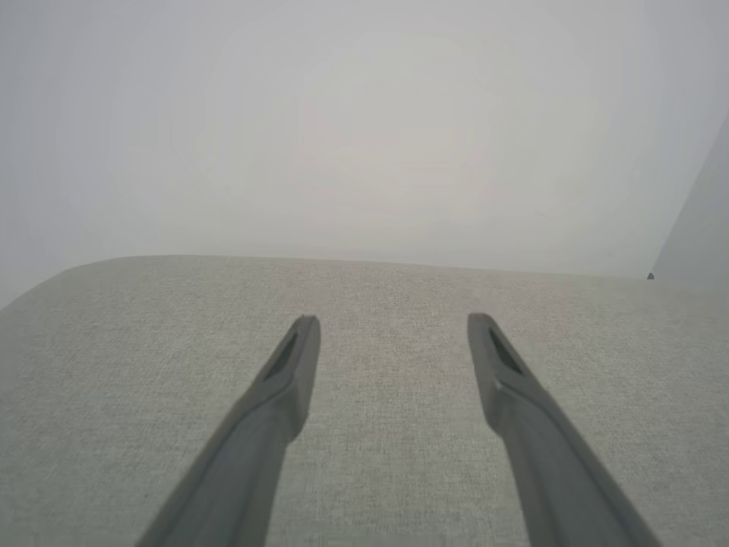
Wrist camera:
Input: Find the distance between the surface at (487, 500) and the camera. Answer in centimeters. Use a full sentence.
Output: In camera coordinates, the surface at (487, 500) has a depth of 19.4 centimeters.
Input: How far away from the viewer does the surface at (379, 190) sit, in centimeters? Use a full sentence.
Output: The surface at (379, 190) lies at roughly 57.7 centimeters from the camera.
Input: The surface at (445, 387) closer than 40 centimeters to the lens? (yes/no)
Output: yes
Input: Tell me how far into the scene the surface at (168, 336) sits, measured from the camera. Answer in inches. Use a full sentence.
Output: The surface at (168, 336) appears at a camera distance of 12.3 inches.
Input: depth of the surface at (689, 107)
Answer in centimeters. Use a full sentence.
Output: The camera is separated from the surface at (689, 107) by 49.6 centimeters.
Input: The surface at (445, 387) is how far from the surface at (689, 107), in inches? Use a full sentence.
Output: In the real scene, the surface at (689, 107) and the surface at (445, 387) are separated by 23.5 inches, point to point.
